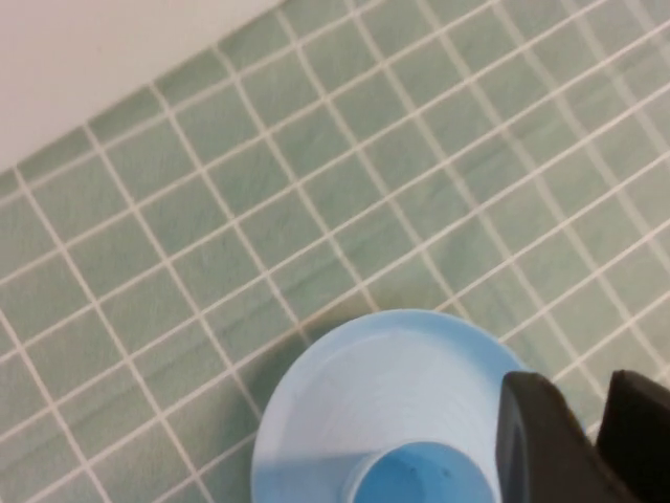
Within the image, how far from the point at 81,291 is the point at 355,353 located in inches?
6.67

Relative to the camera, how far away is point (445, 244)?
424 millimetres

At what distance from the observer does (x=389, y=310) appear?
15.58 inches

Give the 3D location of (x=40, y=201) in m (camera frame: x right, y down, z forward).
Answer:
(-0.182, -0.034, 0.393)

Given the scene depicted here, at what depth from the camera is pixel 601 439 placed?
4.60 inches

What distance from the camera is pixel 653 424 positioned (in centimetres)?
10.0

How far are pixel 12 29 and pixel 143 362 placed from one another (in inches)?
7.59

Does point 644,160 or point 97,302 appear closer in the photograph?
point 97,302

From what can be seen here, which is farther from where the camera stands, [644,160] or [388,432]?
[644,160]

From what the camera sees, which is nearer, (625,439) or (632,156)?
(625,439)

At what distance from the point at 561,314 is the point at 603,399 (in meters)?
0.059

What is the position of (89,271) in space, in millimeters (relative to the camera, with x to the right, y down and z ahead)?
(-150, 9, 387)

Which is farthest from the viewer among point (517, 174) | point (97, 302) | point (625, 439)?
point (517, 174)

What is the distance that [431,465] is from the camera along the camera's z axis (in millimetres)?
385

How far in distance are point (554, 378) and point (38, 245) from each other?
0.332m

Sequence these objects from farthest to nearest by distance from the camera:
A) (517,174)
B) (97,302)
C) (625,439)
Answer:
(517,174), (97,302), (625,439)

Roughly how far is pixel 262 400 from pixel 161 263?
0.343 ft

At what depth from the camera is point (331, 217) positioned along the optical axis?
417 mm

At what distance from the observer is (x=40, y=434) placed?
1.187ft

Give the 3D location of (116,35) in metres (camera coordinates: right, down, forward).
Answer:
(-0.132, -0.132, 0.382)

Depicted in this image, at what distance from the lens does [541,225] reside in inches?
17.22

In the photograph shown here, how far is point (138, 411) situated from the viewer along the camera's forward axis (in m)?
0.372

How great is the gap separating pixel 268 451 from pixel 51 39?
10.25 inches
